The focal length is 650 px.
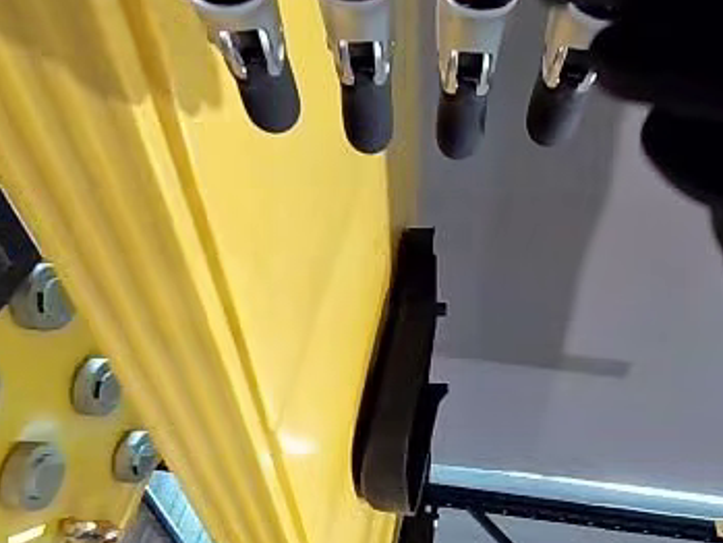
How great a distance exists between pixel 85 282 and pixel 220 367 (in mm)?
45

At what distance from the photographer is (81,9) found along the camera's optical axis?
0.430 ft

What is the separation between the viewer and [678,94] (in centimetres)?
6.0

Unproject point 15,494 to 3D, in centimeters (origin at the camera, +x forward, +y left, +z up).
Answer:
(80.3, 41.5, -27.1)

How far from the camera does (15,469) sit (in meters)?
0.809

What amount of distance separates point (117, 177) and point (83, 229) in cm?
2.6

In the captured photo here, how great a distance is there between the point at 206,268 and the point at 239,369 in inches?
1.70

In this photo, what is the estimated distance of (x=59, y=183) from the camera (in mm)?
169

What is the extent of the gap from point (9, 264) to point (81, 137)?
2.149ft

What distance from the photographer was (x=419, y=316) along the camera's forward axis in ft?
1.838

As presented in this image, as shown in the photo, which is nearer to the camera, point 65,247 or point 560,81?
point 560,81

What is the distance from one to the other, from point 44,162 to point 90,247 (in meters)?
0.027

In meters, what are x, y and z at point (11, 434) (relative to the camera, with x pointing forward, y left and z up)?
(0.812, 0.421, -0.199)

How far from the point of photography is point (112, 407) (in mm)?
986

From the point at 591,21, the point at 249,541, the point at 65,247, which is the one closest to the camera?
the point at 591,21

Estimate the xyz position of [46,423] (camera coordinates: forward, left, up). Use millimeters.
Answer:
(873, 409, -201)

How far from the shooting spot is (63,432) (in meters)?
0.908

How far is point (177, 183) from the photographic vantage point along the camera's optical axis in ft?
0.547

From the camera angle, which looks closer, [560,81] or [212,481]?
[560,81]

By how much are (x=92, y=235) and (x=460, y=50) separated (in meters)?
0.108

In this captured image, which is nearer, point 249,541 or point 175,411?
point 175,411

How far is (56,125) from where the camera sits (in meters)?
0.155

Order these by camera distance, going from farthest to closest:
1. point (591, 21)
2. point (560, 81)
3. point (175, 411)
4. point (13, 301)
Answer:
point (13, 301) → point (175, 411) → point (560, 81) → point (591, 21)
